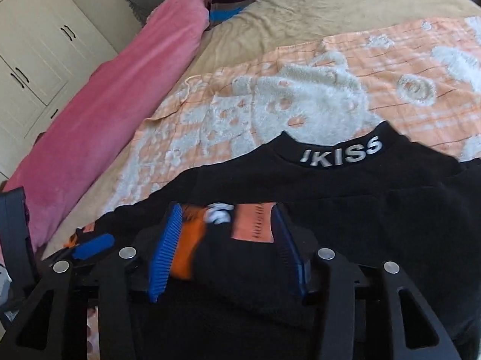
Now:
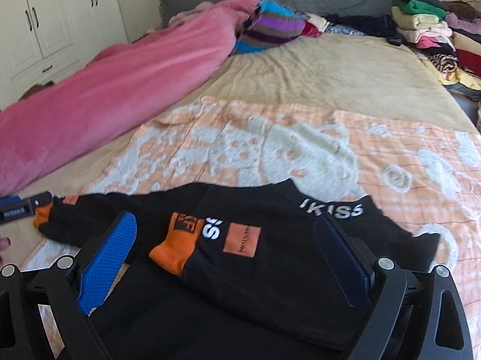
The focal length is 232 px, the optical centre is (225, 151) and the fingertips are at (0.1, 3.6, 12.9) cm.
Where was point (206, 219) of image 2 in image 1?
[207, 206]
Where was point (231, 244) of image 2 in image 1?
[243, 230]
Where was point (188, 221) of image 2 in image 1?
[189, 213]
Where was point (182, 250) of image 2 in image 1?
[188, 248]
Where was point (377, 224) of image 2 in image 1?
[406, 156]
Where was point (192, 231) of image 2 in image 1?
[193, 223]
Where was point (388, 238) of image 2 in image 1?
[427, 171]
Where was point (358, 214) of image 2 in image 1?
[377, 150]
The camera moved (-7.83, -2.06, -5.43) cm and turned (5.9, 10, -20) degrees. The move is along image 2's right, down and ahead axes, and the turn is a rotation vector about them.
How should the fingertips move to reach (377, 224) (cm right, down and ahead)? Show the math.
In image 1: (406, 156)
Lens distortion: too large to triangulate
Estimated depth ≈ 26.2 cm
Right of the camera ≈ 21.3 cm
Down from the camera ≈ 10.2 cm
From the fingertips = (right, down, depth) − fingertips = (21.3, 10.2, 26.2) − (0.1, 3.6, 12.9) = (21.2, 6.6, 13.3) cm
Is that point where the fingertips would close? no
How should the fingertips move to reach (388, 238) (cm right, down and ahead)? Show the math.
In image 1: (427, 171)
Lens distortion: too large to triangulate
Estimated depth ≈ 23.9 cm
Right of the camera ≈ 22.0 cm
Down from the camera ≈ 11.8 cm
From the fingertips = (right, down, depth) − fingertips = (22.0, 11.8, 23.9) − (0.1, 3.6, 12.9) = (21.9, 8.2, 11.0) cm
Is that point where the fingertips would close? no
